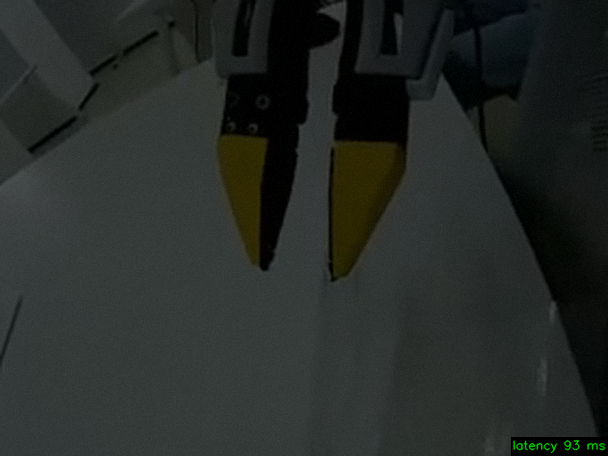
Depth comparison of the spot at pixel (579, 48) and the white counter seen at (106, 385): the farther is the white counter seen at (106, 385).
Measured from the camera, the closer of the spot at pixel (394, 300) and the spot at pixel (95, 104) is the spot at pixel (394, 300).
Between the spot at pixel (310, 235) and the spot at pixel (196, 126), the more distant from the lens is the spot at pixel (196, 126).
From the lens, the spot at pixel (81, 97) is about 377.2 cm away.
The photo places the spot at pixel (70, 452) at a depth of 32.2 cm.
